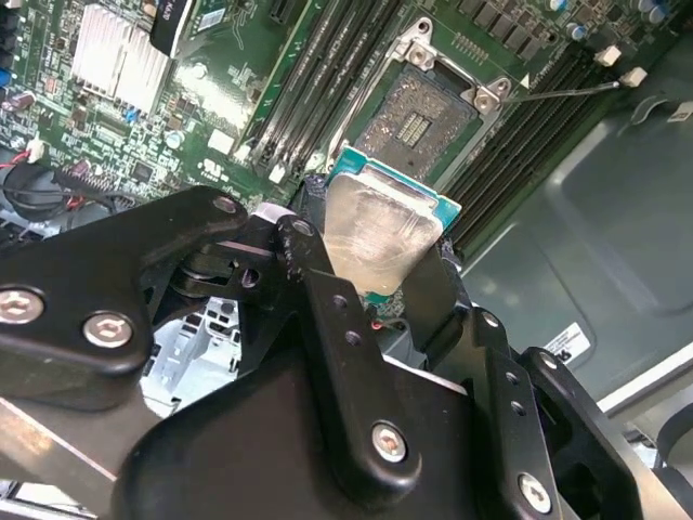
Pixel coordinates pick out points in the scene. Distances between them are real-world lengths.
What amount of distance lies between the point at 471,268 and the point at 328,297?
239 mm

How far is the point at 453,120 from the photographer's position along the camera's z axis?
0.250m

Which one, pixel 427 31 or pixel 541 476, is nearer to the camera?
pixel 541 476

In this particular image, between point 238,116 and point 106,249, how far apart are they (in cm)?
19.9

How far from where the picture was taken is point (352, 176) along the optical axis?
0.135 meters

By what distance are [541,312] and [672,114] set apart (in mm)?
118

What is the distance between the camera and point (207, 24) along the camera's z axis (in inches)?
7.14

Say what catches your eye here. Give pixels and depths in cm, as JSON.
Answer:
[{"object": "thin locking lever", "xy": [569, 90], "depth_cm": 23.9}, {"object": "cpu", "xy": [379, 233], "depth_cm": 14.6}]

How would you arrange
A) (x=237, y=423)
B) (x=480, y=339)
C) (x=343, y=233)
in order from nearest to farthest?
1. (x=237, y=423)
2. (x=480, y=339)
3. (x=343, y=233)

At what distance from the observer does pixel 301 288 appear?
0.088 meters

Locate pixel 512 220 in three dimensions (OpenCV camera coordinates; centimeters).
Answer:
(11.2, -2.5, 28.5)

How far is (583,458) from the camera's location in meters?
0.092

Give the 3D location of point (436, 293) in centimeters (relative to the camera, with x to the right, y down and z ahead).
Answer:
(2.9, 1.1, 13.6)

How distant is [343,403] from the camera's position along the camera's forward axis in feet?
0.213

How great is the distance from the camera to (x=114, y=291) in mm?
66

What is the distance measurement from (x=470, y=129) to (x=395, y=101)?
4.9 cm

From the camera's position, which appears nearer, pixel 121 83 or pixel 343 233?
pixel 343 233

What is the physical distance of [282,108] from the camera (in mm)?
247
